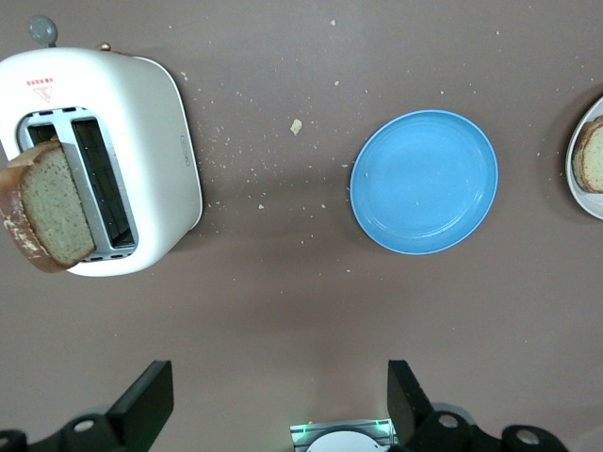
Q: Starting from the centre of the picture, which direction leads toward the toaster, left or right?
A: left
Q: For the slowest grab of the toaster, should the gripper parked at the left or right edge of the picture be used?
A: right
